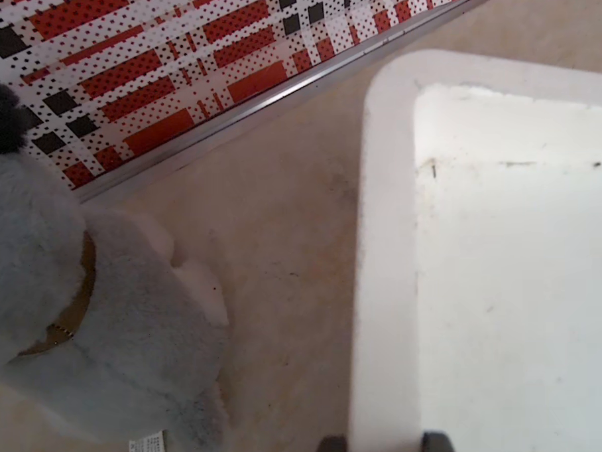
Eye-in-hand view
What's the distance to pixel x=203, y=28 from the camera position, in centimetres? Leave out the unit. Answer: 44.6
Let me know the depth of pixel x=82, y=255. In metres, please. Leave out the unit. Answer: 0.287
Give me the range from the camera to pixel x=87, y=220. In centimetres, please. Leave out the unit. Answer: 31.0
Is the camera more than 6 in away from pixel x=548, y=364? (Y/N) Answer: N
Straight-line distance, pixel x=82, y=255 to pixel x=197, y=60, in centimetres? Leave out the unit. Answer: 25.3
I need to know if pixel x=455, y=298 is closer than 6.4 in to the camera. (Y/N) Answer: Y
